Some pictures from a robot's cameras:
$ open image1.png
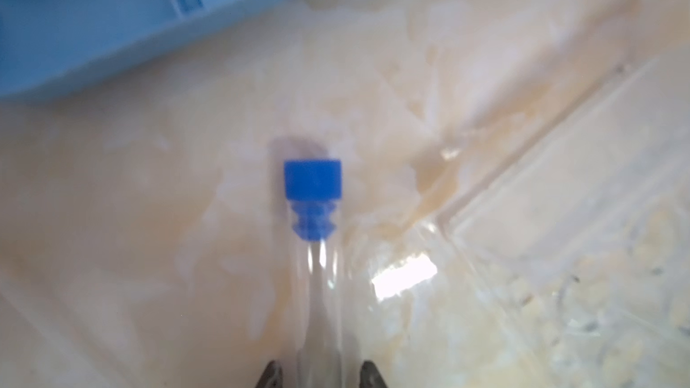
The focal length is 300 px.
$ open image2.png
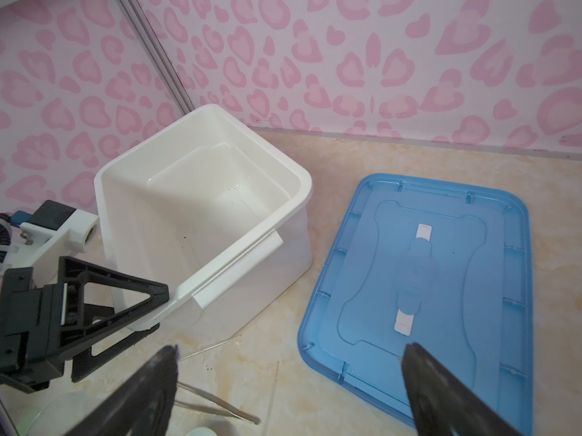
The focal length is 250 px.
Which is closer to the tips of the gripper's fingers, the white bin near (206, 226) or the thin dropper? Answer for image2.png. The thin dropper
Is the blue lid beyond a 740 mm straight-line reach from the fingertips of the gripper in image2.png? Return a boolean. False
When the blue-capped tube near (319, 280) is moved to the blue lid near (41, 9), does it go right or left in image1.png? Left
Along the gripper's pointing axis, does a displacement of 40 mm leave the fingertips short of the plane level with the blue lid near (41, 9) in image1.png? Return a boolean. False
